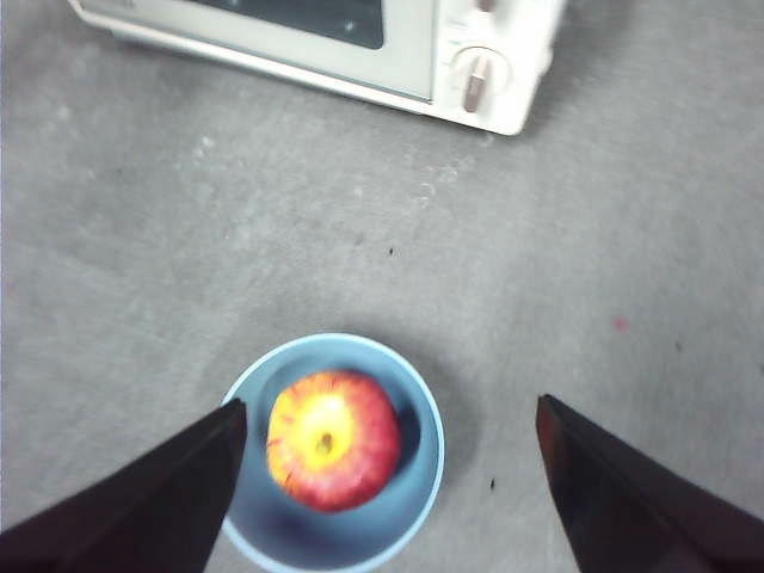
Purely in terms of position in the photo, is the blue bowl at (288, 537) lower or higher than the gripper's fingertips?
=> Lower.
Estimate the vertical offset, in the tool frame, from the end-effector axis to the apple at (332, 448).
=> Down 99 mm.
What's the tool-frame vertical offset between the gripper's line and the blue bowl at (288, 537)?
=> Down 154 mm.
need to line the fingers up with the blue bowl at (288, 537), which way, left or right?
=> Left.
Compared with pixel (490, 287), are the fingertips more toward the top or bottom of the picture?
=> Bottom.
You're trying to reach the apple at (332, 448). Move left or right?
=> Left.
